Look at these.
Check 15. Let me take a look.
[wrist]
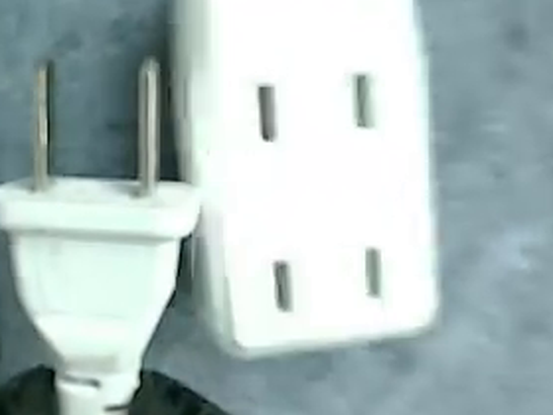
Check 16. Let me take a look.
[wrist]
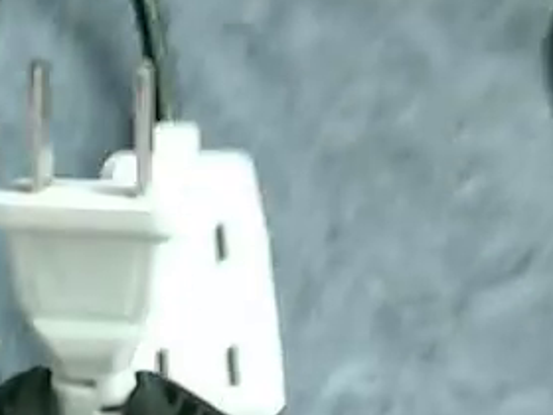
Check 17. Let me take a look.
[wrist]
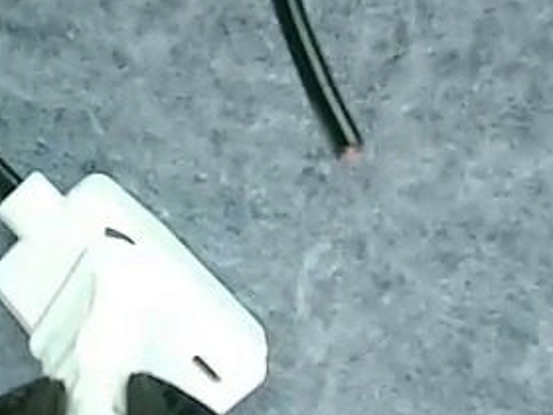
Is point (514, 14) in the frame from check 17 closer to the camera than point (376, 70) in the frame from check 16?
Yes
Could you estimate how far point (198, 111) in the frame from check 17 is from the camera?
~178 millimetres
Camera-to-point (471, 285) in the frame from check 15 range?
~157 millimetres
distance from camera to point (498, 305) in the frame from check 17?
~189 millimetres
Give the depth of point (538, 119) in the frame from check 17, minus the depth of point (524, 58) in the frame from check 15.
24 millimetres
